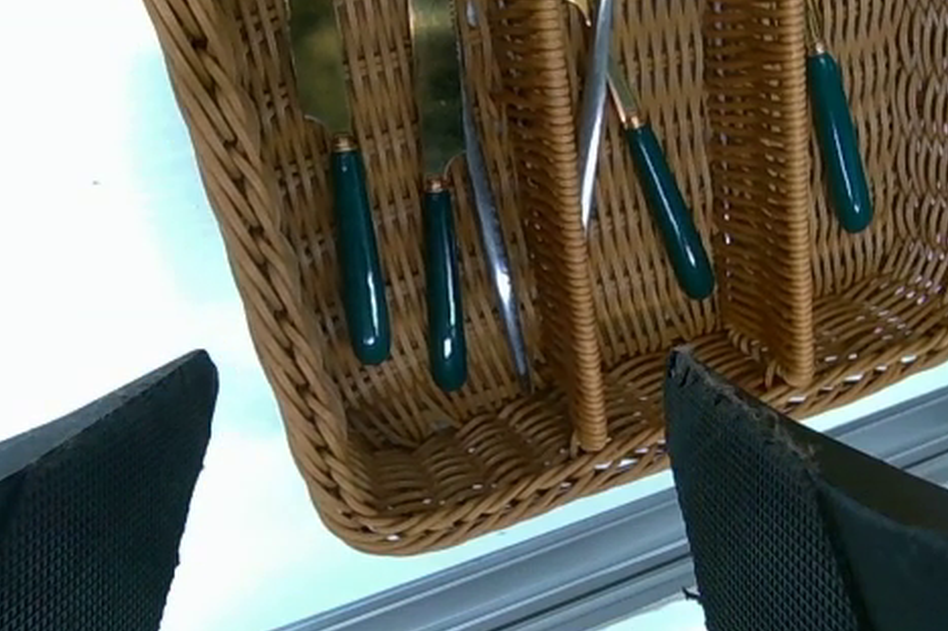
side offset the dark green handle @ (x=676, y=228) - right 0.088 m
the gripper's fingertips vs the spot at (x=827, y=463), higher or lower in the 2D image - higher
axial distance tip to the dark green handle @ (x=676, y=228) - 0.135 m
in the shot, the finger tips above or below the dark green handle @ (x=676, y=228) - below
